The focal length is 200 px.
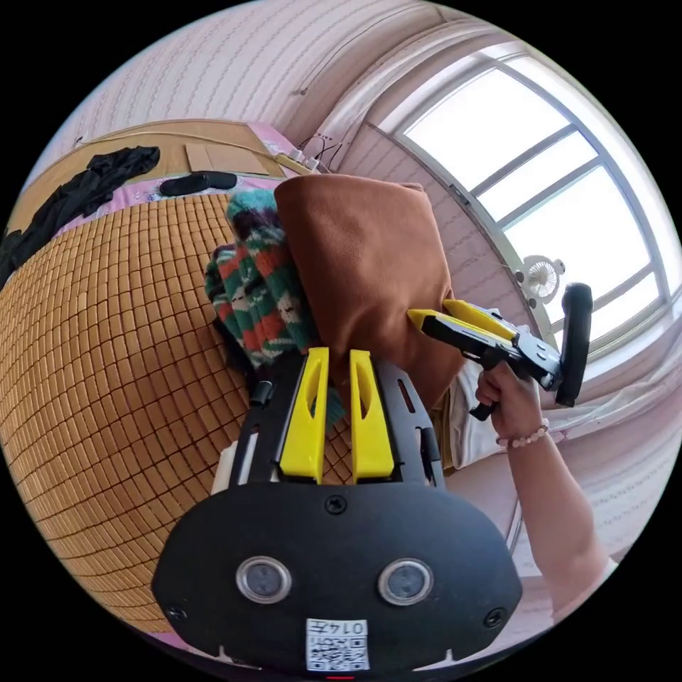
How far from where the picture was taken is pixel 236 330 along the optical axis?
0.716 ft
